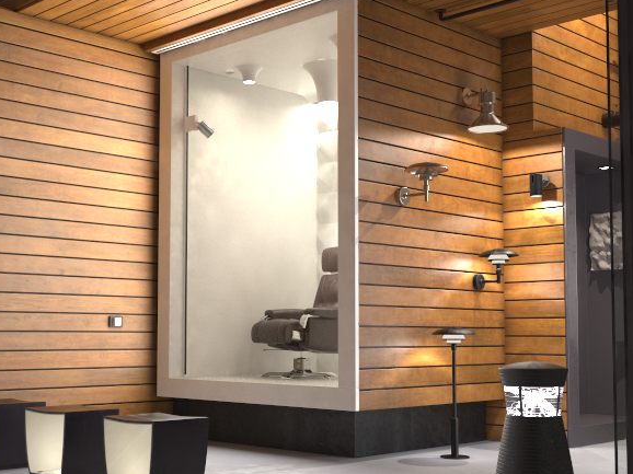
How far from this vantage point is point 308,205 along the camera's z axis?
339 inches

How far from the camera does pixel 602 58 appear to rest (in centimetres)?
823

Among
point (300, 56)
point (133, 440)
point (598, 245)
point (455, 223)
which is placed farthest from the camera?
point (598, 245)

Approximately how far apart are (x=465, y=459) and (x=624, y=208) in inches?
113

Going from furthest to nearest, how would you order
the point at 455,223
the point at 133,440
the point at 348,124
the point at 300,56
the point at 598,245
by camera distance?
the point at 598,245 → the point at 300,56 → the point at 455,223 → the point at 348,124 → the point at 133,440

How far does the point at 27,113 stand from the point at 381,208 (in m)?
2.59

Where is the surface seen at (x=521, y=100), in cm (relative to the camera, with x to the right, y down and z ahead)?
(154, -103, 742)

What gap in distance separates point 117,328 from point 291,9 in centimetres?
267

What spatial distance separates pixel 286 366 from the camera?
827cm

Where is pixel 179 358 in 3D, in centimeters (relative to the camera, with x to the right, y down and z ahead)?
(-106, 94, 741)

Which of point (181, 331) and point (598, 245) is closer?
point (181, 331)

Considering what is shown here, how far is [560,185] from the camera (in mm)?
7148

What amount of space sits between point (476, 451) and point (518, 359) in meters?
0.89

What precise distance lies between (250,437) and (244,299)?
1383mm

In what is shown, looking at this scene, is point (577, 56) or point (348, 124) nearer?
point (348, 124)

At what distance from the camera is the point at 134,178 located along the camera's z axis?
7445 millimetres

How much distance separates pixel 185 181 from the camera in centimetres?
757

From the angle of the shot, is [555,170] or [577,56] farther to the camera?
[577,56]

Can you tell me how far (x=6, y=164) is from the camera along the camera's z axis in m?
6.64

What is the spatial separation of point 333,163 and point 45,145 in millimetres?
2711

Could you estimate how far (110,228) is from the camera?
7.24 metres

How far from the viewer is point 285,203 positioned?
8.40 metres

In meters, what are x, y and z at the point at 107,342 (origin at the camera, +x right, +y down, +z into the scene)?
(-1.56, 0.78, 7.15)
